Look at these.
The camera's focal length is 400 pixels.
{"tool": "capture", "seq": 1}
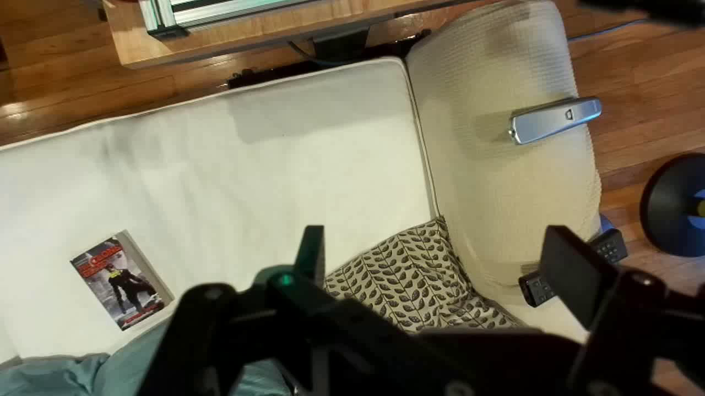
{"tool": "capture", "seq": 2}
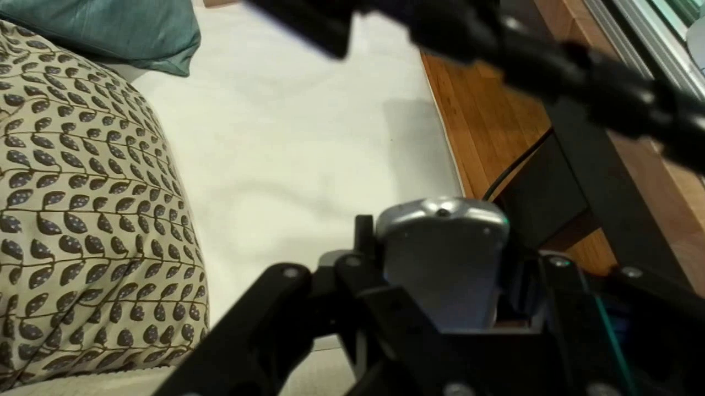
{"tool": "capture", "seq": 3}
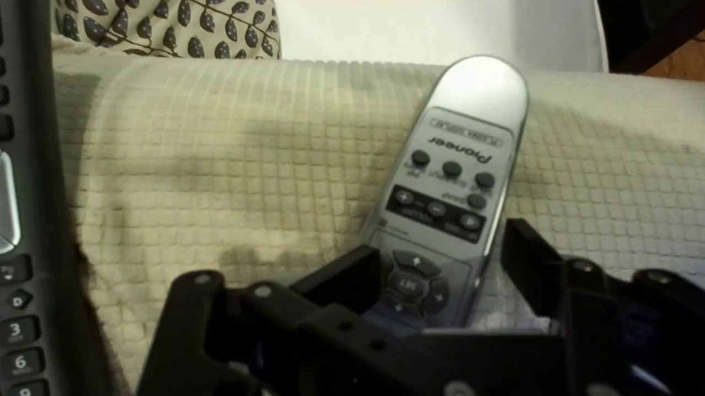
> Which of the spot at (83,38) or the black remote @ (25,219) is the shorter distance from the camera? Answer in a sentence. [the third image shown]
For the spot at (83,38) versus the black remote @ (25,219), closer to the camera is the black remote @ (25,219).
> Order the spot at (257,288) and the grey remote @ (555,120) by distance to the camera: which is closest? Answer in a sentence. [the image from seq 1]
Comparing how far the spot at (257,288) and the grey remote @ (555,120) are from the camera, the nearer is the spot at (257,288).
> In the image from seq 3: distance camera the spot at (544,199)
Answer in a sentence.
Seen from the camera, the spot at (544,199) lies at a depth of 174 mm.
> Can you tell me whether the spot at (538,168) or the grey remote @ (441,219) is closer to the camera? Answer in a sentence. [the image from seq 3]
Of the spot at (538,168) and the grey remote @ (441,219), the one in front from the camera's view is the grey remote @ (441,219).
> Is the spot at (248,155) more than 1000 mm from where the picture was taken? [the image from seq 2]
no
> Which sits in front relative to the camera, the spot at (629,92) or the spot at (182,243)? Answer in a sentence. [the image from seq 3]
In the comparison between the spot at (629,92) and the spot at (182,243), the closer to the camera is the spot at (182,243).
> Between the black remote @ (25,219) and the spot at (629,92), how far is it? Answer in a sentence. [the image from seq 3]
Between the spot at (629,92) and the black remote @ (25,219), the distance is 280 mm.
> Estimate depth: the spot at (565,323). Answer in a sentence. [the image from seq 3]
The depth at the spot at (565,323) is 91 mm.
